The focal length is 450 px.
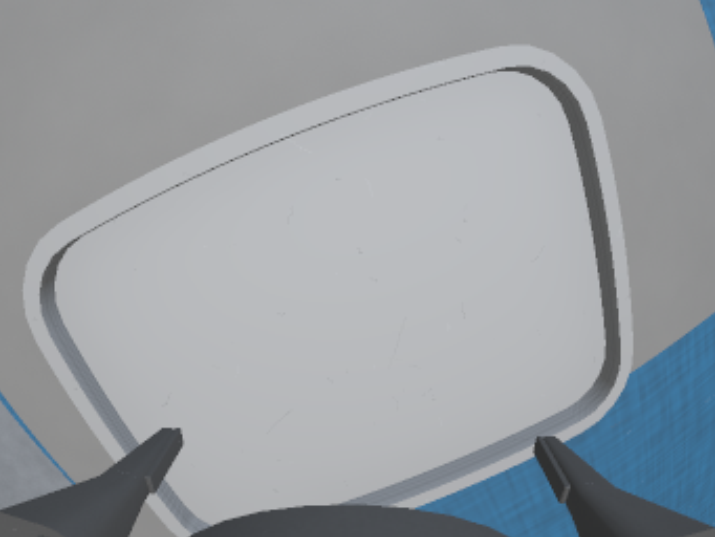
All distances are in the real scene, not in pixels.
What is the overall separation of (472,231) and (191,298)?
10.3 cm

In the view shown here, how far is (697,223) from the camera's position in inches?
6.96

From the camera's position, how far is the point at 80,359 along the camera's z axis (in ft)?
0.480

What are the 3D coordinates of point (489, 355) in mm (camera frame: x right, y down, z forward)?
(54, 34, 173)

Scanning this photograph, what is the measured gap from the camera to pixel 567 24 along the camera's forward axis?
0.477 feet

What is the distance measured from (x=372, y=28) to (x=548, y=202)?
0.090m

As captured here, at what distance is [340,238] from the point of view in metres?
0.152

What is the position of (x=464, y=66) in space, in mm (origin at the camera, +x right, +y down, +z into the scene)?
(34, -65, 131)

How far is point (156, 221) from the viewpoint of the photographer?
0.463 ft

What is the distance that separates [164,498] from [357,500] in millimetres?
86

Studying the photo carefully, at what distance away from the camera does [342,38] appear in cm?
13.8

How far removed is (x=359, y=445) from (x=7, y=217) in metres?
0.170

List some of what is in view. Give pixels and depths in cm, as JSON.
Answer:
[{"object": "tray", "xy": [353, 294], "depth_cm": 15.8}]

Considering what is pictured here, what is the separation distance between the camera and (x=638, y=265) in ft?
0.580

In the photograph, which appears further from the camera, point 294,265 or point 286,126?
point 294,265

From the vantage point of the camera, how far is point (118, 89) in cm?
13.0
